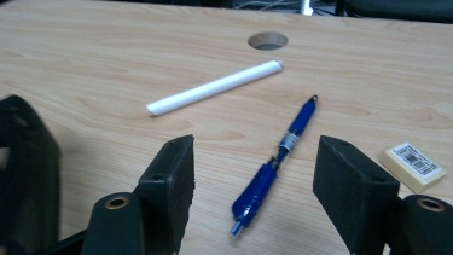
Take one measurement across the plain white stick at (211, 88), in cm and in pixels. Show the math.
Real size ~ 14.3 cm
Edge pixels: (147, 112), (281, 63)
Size in the image = sqrt((281 - 147)**2 + (112 - 63)**2) = 143 px
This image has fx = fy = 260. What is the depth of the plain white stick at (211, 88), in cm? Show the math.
Depth = focal length * real size / size in the image = 260 * 14.3 / 143 = 26.0 cm
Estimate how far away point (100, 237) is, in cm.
5.6
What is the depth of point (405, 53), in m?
0.28
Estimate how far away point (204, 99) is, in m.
0.26
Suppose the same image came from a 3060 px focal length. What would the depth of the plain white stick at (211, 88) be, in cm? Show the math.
Depth = focal length * real size / size in the image = 3060 * 14.3 / 143 = 306.0 cm
